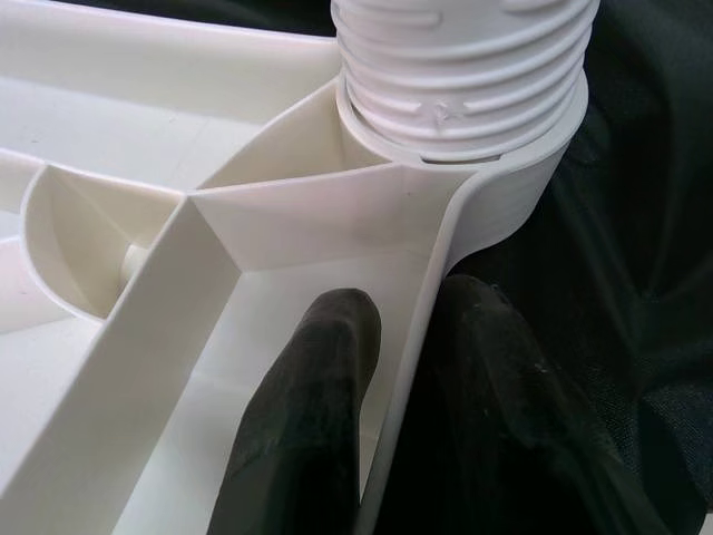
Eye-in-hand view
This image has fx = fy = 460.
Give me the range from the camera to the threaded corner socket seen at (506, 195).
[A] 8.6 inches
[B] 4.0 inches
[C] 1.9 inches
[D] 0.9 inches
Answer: B
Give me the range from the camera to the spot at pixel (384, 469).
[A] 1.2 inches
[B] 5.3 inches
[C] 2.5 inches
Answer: C
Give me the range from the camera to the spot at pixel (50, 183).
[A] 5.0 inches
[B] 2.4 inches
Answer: A
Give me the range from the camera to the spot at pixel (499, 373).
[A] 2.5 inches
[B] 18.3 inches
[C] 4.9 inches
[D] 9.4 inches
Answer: A
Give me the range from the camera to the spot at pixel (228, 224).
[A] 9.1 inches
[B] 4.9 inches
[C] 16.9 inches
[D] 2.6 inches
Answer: B
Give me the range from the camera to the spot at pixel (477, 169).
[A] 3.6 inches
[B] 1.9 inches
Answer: A
